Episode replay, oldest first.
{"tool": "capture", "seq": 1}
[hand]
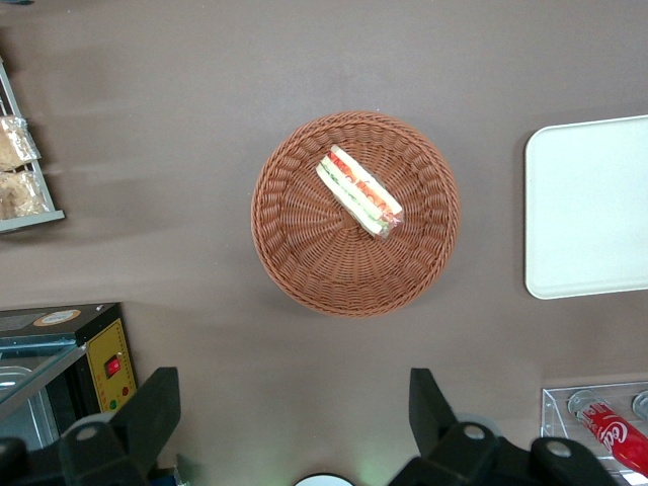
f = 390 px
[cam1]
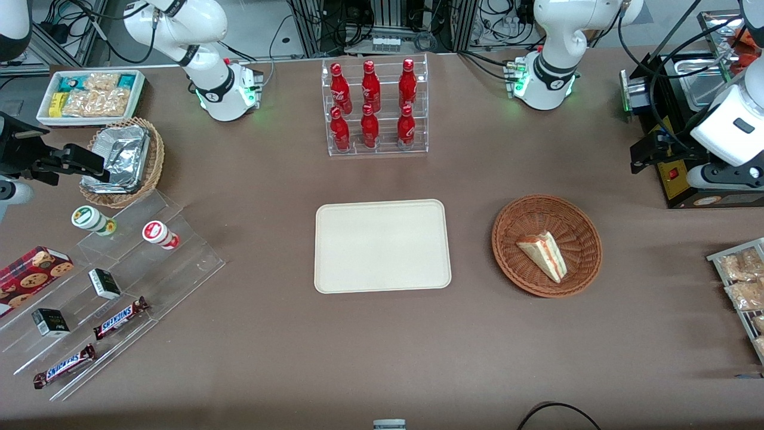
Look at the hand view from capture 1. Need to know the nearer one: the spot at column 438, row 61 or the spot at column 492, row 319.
the spot at column 438, row 61
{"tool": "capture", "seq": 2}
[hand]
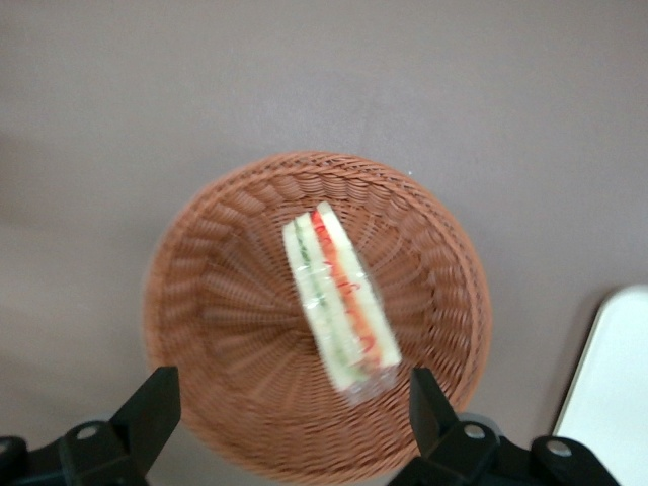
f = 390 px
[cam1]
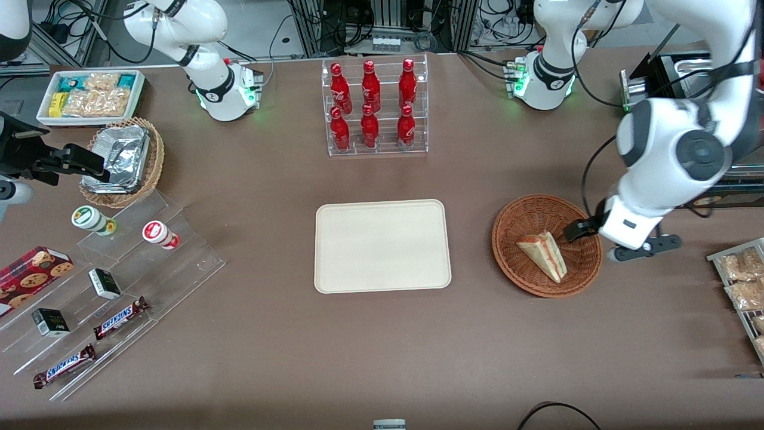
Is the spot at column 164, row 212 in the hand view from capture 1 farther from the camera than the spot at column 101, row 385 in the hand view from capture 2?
yes
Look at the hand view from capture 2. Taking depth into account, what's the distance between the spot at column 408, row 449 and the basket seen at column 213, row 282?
9.1 inches
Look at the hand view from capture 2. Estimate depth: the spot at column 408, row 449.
13.5 inches
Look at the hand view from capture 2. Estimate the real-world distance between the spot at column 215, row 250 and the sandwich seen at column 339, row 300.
5.7 inches
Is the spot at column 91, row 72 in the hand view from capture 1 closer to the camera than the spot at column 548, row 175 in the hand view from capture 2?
no
